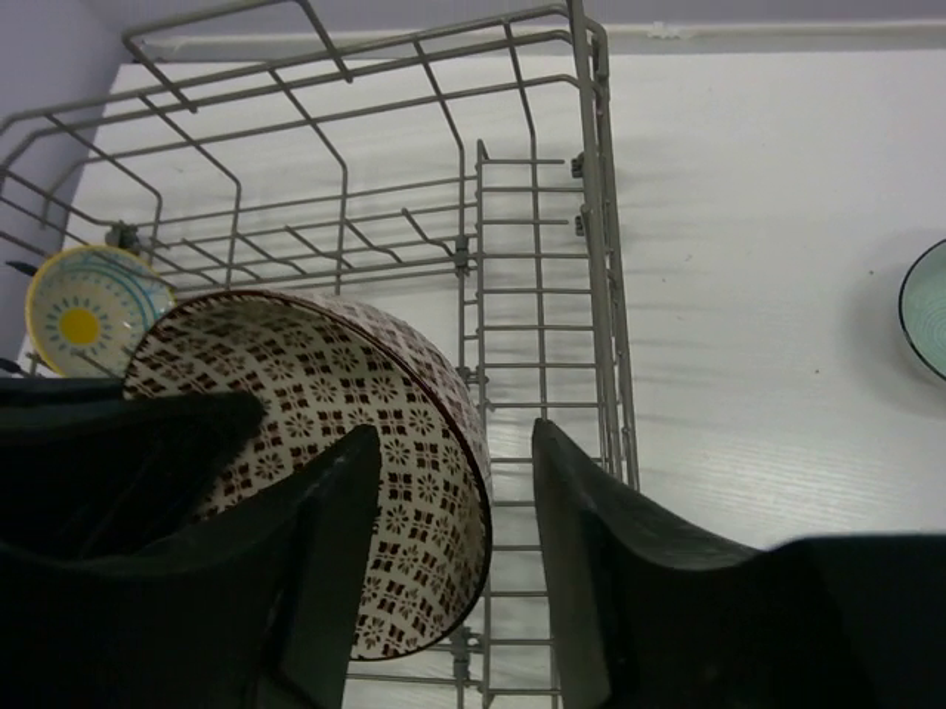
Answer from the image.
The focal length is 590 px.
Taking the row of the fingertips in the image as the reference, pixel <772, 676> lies below it.
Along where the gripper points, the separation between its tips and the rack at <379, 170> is 39 cm.
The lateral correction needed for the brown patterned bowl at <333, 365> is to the left.
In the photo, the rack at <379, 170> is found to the left of the gripper.
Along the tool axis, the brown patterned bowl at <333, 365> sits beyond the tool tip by 4 cm.
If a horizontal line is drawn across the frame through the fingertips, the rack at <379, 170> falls above it.
